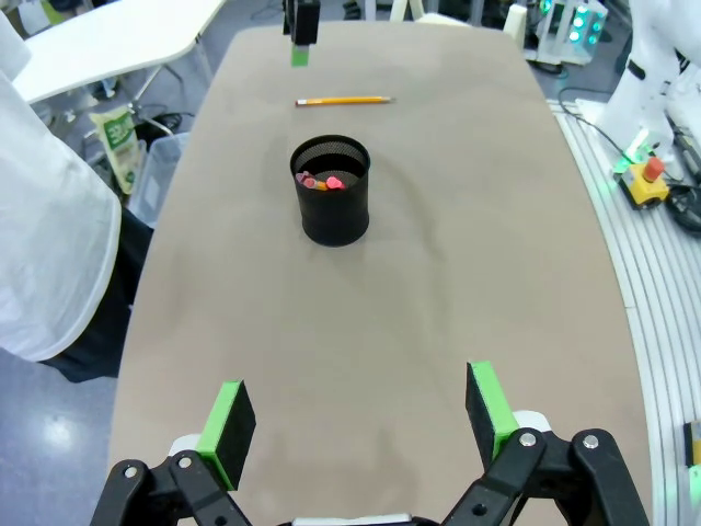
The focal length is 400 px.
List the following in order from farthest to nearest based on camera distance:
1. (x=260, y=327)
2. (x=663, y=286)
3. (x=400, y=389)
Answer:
(x=663, y=286) > (x=260, y=327) > (x=400, y=389)

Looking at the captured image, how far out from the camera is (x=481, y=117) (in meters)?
0.568

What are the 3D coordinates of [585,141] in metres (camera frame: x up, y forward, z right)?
(0.285, 0.724, 0.505)

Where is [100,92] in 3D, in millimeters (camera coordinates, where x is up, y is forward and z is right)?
(1366, 2354, -1898)

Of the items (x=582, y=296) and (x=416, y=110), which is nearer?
(x=582, y=296)

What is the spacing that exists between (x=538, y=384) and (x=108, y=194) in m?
0.715

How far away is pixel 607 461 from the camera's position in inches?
3.18

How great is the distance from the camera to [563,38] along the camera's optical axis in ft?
6.514

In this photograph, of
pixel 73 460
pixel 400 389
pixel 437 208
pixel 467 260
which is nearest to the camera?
pixel 400 389

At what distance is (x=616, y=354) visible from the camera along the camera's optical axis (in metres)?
0.384

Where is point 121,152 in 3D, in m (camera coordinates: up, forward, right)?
(0.551, 1.544, -1.052)

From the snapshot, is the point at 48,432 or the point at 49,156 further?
the point at 48,432

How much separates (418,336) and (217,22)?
122.96 inches

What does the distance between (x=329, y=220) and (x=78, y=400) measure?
1.485 m

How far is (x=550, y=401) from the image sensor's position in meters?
0.366

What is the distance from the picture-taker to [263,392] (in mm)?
385

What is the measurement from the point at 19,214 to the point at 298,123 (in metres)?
0.440

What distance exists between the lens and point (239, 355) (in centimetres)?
40.4

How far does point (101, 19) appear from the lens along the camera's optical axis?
93.1cm

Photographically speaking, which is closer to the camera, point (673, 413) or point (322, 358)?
point (322, 358)

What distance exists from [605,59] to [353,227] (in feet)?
9.755

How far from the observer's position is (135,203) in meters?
1.494

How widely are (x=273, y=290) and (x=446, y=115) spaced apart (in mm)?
376
